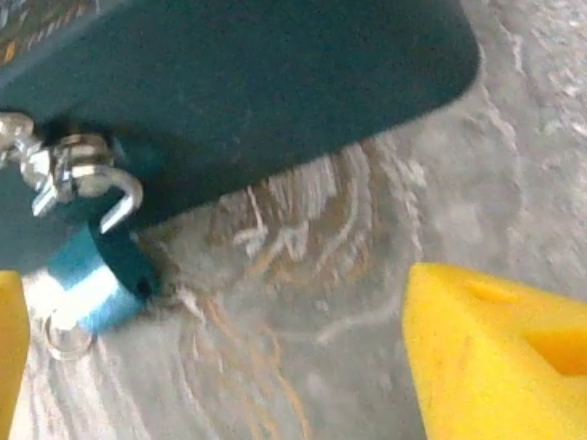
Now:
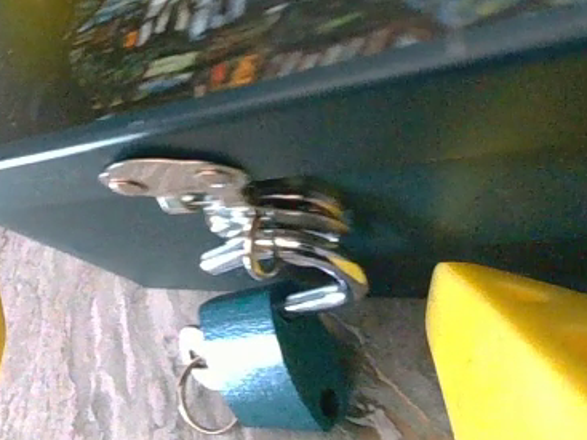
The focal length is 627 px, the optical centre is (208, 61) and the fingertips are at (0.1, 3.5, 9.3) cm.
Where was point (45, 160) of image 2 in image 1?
out of view
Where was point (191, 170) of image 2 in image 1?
out of view
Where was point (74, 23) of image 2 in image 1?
out of view
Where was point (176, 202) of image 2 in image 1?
out of view
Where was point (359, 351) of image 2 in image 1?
[165, 256]
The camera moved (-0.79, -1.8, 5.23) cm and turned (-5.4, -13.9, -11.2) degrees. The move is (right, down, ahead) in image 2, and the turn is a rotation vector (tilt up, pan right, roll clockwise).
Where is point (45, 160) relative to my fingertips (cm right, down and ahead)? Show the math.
Match in image 1: out of view, so can't triangulate
Depth ~ 8.4 cm
Right of the camera = (x - centre x) * depth / focal length = (45 - 208) * 8.4 / 627 = -2.2 cm
Down from the camera = (y - centre y) * depth / focal length = (160 - 61) * 8.4 / 627 = 1.3 cm
From the fingertips = (right, down, depth) - fingertips = (-2.2, 1.3, 8.4) - (0.1, 3.5, 9.3) = (-2.3, -2.2, -0.9) cm
Would closing now pinch that exact spot? no
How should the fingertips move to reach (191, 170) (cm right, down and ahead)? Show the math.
Match in image 1: out of view, so can't triangulate
Depth ~ 7.4 cm
Right of the camera = (x - centre x) * depth / focal length = (191 - 208) * 7.4 / 627 = -0.2 cm
Down from the camera = (y - centre y) * depth / focal length = (170 - 61) * 7.4 / 627 = 1.3 cm
From the fingertips = (right, down, depth) - fingertips = (-0.2, 1.3, 7.4) - (0.1, 3.5, 9.3) = (-0.3, -2.2, -1.9) cm
Would closing now pinch that exact spot? no
